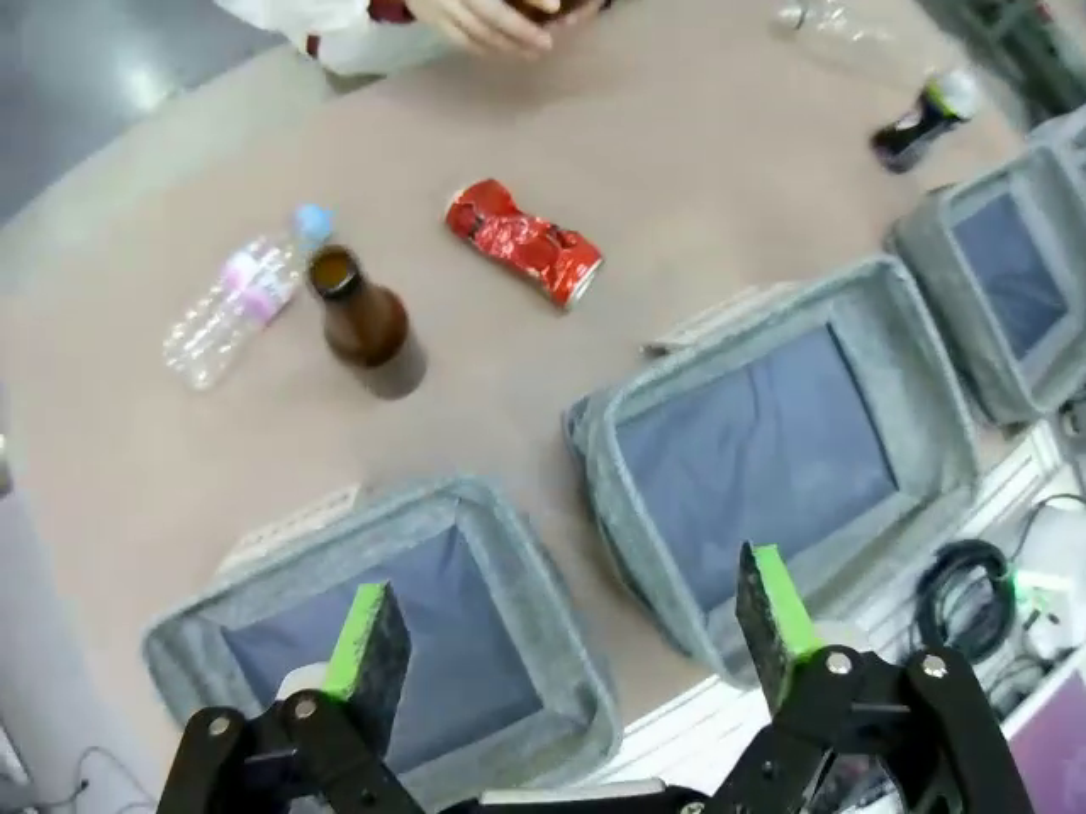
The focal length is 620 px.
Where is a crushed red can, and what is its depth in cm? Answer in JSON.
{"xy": [545, 253], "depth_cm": 44.8}
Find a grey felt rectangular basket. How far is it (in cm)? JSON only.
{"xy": [808, 431], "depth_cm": 48.0}
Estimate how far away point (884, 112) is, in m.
0.56
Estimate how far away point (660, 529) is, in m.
0.46
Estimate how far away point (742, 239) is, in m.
0.51
